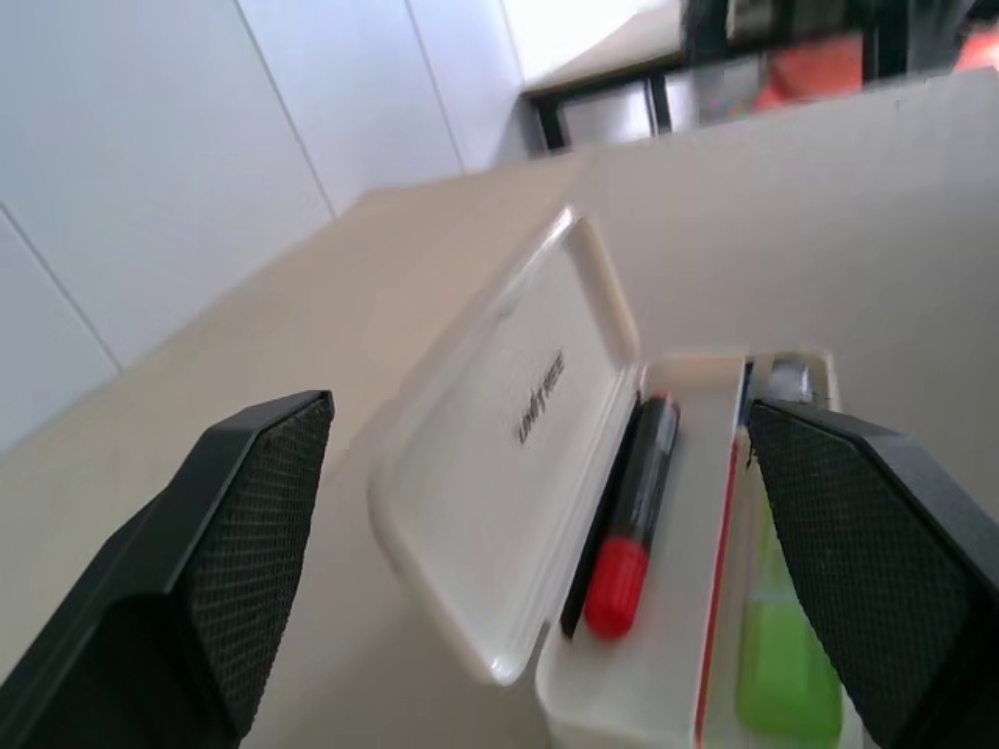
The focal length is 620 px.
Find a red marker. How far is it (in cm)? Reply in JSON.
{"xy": [622, 562], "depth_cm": 21.0}
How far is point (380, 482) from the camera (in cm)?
14.3
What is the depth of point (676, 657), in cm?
18.8
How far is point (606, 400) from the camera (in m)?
0.281
